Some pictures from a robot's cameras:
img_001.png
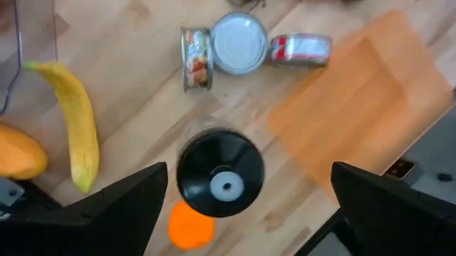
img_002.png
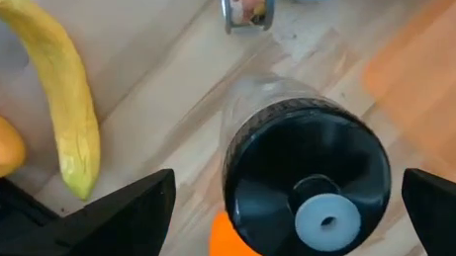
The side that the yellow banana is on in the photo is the left.
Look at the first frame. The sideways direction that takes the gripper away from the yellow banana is right.
